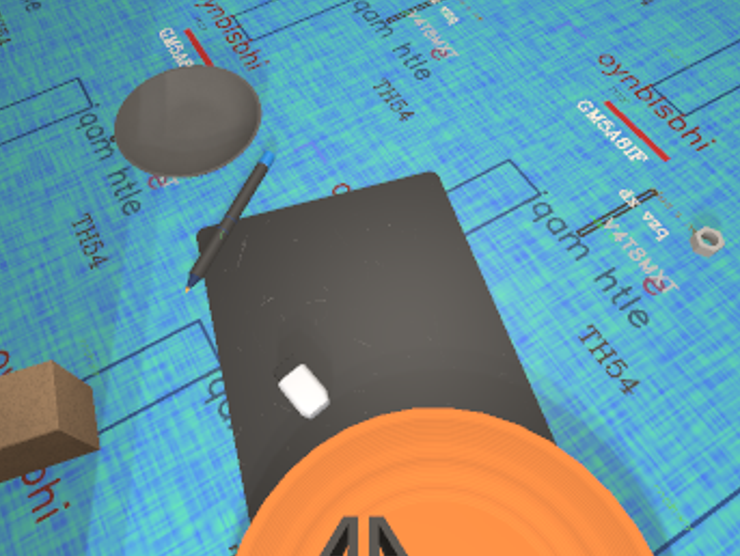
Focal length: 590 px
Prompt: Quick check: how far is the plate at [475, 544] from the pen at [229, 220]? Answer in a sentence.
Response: The pen at [229, 220] lies at a distance from the plate at [475, 544] of about 28.6 cm.

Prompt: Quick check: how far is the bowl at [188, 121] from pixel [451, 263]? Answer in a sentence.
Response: Pixel [451, 263] lies at a distance from the bowl at [188, 121] of about 26.2 cm.

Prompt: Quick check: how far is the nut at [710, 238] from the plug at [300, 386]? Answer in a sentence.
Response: The plug at [300, 386] lies at a distance from the nut at [710, 238] of about 33.1 cm.

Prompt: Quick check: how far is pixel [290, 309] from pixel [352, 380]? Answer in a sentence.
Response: Pixel [352, 380] lies at a distance from pixel [290, 309] of about 7.1 cm.

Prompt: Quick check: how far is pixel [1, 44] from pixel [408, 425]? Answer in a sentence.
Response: Pixel [408, 425] lies at a distance from pixel [1, 44] of about 53.2 cm.

